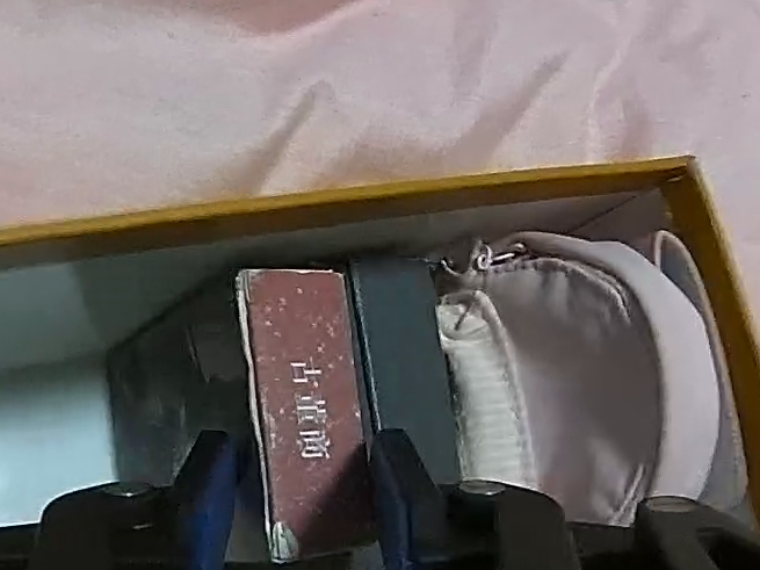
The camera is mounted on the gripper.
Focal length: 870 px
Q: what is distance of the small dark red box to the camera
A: about 15.8 cm
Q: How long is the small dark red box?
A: about 5.3 cm
